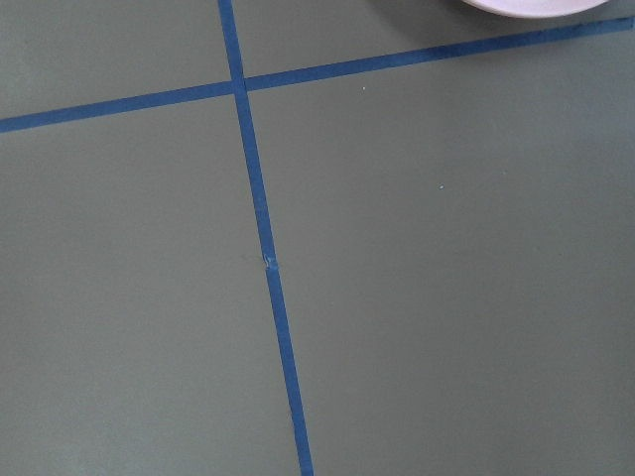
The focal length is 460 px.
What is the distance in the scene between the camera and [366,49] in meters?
0.349

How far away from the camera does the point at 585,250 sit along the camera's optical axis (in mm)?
363

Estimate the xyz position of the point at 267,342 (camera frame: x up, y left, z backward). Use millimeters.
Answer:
(-80, 40, -361)

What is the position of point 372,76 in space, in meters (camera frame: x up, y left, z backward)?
(0.124, -0.041, -0.350)

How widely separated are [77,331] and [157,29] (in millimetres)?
238

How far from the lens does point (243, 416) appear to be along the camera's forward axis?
0.365 metres

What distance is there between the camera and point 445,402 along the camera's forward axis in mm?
369

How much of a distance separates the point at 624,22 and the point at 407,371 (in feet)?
1.043

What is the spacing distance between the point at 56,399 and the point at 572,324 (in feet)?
1.351

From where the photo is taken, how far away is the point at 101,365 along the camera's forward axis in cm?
35.9

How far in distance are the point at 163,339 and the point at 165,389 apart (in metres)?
0.040

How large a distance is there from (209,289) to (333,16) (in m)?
0.227

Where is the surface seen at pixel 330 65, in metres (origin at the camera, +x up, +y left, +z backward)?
(0.132, -0.010, -0.349)

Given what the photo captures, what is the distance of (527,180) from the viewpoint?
0.358 metres

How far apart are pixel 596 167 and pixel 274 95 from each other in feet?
0.840

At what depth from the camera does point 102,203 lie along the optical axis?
351 mm

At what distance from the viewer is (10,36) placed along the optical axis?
34.1 centimetres

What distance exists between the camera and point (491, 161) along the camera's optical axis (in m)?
0.357
